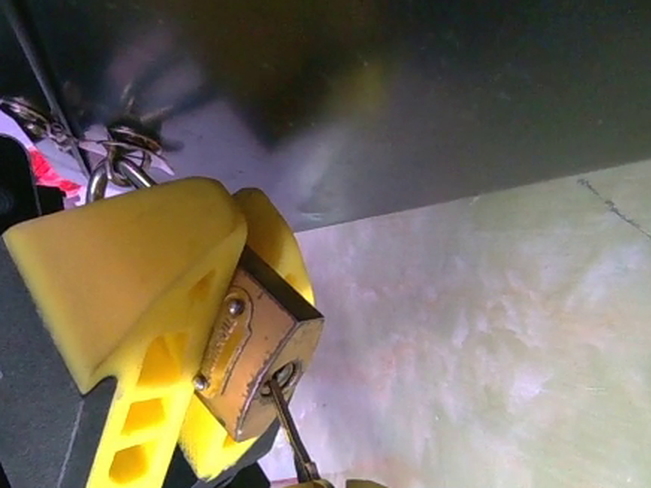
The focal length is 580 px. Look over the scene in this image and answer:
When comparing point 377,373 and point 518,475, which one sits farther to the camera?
point 377,373

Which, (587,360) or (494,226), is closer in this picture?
(587,360)

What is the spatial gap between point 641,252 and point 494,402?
0.075m

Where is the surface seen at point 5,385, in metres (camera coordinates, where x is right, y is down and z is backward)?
(-0.058, 0.026, -0.102)

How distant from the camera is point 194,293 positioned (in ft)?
0.324

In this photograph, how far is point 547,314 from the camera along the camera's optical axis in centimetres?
16.4

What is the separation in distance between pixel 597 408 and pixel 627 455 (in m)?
0.013

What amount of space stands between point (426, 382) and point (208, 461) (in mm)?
126

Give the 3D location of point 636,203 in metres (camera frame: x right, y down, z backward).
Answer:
(0.072, -0.009, -0.135)

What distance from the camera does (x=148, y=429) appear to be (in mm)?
105

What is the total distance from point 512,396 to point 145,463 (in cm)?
11.6

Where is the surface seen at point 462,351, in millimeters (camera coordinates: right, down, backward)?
(49, 38, -206)

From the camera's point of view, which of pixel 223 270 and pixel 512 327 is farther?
pixel 512 327

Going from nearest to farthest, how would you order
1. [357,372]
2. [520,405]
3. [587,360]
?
[587,360]
[520,405]
[357,372]

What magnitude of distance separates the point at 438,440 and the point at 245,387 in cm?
14.4

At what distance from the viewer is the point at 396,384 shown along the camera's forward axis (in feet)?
0.846

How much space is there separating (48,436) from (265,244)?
0.166 ft

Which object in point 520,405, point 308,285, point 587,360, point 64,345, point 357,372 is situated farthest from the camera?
point 357,372

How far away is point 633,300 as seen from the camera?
5.32 inches

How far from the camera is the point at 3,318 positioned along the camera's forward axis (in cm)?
10.2

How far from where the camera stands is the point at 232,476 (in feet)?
0.497

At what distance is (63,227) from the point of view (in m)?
0.100

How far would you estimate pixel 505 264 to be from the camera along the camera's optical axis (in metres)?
0.182
